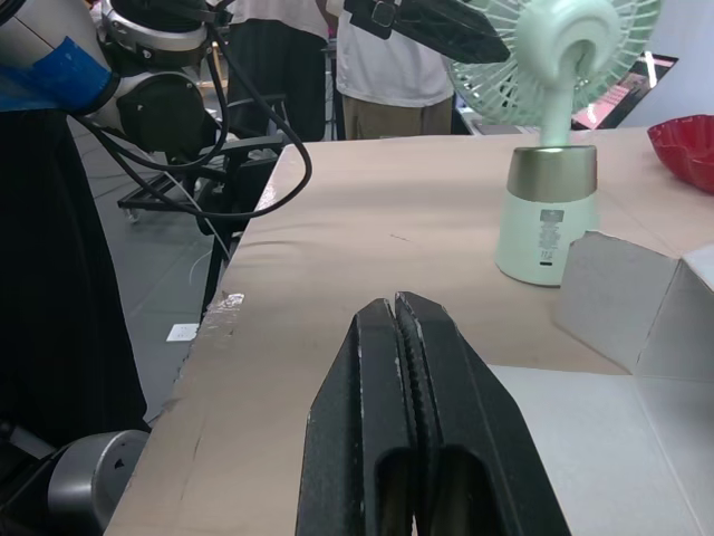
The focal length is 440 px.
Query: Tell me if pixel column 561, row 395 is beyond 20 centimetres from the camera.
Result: Yes
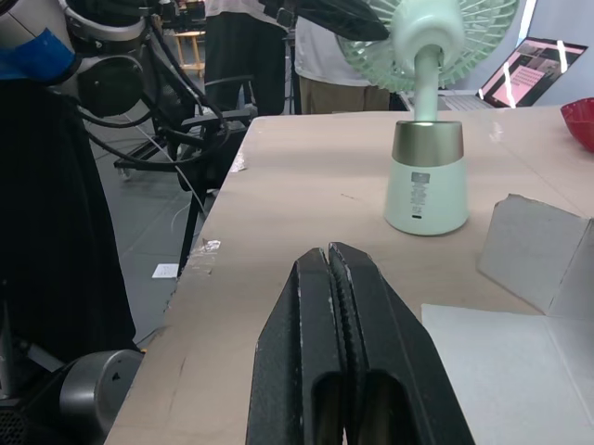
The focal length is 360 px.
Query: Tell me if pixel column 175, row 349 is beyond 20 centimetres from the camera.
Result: Yes
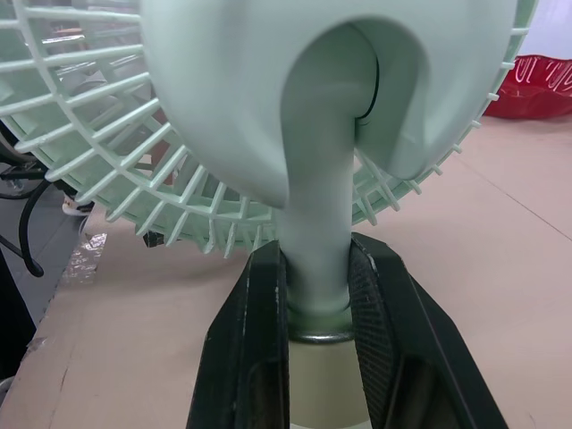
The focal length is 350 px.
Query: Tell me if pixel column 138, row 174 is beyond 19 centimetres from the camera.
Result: No
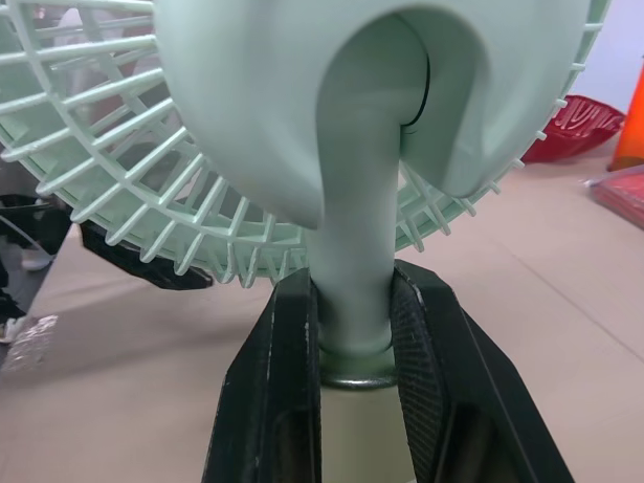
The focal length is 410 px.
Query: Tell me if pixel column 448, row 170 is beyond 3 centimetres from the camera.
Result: Yes
